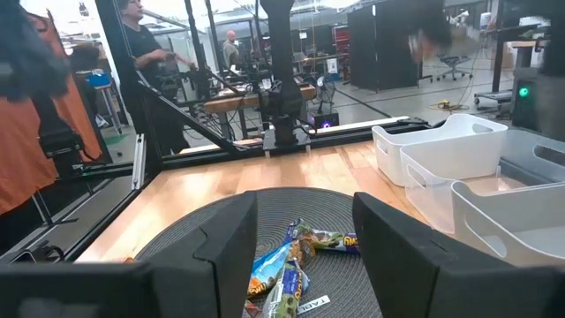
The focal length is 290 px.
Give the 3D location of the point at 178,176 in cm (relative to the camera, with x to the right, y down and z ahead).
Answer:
(-26.5, 4.9, 72.8)

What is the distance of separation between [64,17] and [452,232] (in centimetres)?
450.9

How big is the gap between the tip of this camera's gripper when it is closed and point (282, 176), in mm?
518

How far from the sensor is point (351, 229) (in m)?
0.403

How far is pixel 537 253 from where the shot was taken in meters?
0.214

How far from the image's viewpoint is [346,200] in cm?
47.6

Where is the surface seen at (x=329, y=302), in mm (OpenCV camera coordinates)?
(50, 151, 294)

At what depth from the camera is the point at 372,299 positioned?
0.946ft

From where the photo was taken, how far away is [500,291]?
4.5 cm

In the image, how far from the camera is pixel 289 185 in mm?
573

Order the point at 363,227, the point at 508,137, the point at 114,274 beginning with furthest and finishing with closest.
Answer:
the point at 508,137 > the point at 363,227 > the point at 114,274

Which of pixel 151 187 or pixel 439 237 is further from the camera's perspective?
pixel 151 187

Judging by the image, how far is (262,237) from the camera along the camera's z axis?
419 millimetres

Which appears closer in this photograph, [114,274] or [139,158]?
[114,274]

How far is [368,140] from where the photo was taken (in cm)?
76.1

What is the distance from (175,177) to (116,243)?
0.268 m

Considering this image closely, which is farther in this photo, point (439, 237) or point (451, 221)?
point (451, 221)

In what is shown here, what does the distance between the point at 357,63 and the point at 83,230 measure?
18.001ft

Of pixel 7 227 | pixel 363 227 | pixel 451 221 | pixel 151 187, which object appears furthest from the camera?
pixel 7 227

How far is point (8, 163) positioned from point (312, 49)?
4.516 meters

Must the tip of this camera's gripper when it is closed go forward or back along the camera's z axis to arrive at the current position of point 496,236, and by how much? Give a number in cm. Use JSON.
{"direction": "forward", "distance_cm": 14.5}

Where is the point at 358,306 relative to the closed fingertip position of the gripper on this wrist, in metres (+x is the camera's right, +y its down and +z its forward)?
(0.067, 0.131, 0.175)

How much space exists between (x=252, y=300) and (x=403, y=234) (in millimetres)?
284

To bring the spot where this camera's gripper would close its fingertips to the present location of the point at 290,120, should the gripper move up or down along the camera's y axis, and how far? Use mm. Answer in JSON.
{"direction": "up", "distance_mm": 115}

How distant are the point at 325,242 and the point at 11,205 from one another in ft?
8.306

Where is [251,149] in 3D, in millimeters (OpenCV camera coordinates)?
(-83, -20, 768)

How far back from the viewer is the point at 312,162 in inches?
26.50
